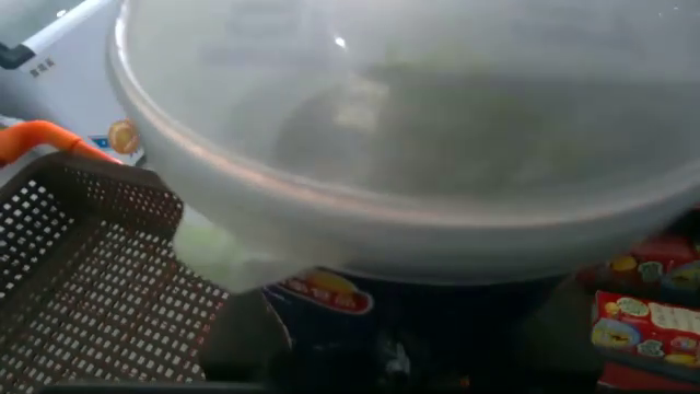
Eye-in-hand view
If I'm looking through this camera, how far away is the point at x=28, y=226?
36.2 cm.
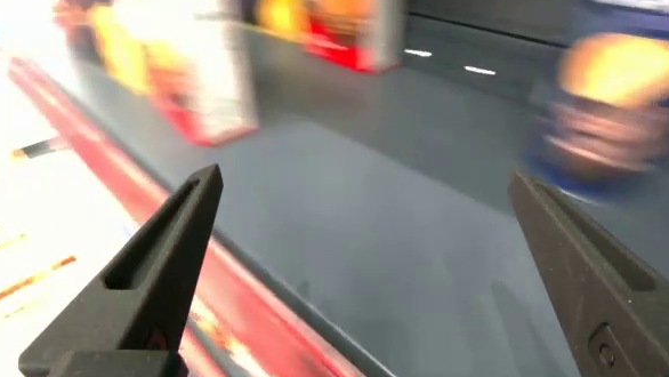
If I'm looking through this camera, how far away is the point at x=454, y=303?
21.4 cm.
